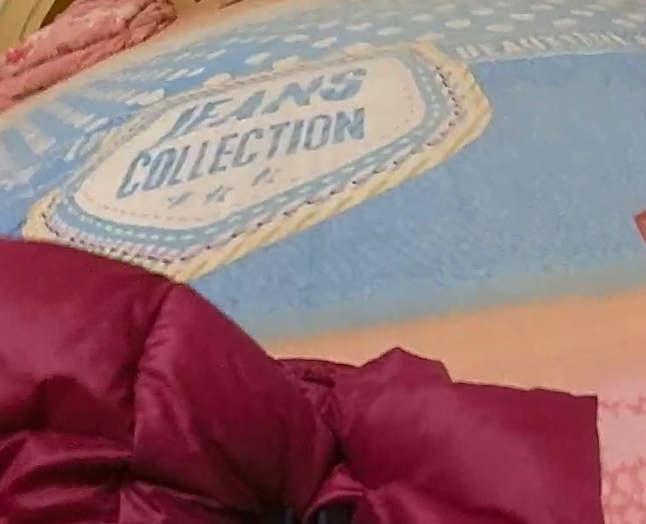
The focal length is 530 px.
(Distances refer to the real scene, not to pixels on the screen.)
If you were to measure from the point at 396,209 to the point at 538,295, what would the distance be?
83 mm

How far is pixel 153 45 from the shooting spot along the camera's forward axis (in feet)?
3.16

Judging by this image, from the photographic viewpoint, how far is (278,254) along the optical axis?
0.763 feet

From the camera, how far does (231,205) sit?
0.28 metres

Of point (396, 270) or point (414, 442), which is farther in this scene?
point (396, 270)

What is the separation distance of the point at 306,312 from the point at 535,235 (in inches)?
3.87

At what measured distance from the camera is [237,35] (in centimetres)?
72.5

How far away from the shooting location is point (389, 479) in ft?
0.33

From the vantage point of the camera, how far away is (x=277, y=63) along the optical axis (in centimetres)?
50.4

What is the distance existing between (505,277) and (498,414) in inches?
3.86

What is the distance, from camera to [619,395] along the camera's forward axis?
5.39 inches

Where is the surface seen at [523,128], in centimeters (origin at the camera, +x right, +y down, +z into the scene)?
(11.2, -8.1, 28.1)

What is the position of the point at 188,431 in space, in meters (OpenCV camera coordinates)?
(-0.027, 0.033, 0.099)

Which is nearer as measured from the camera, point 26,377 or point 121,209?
point 26,377

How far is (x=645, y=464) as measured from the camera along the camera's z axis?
0.12m

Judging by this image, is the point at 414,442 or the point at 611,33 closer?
the point at 414,442

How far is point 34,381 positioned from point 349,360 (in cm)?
10.4

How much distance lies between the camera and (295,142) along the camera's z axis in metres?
0.33

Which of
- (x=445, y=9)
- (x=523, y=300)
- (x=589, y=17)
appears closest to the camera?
(x=523, y=300)

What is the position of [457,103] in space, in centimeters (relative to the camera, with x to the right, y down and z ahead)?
(8.5, -10.6, 32.5)

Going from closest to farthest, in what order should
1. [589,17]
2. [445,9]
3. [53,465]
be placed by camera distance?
[53,465] < [589,17] < [445,9]

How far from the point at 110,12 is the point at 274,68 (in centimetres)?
94.4

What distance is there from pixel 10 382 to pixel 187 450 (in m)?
0.04
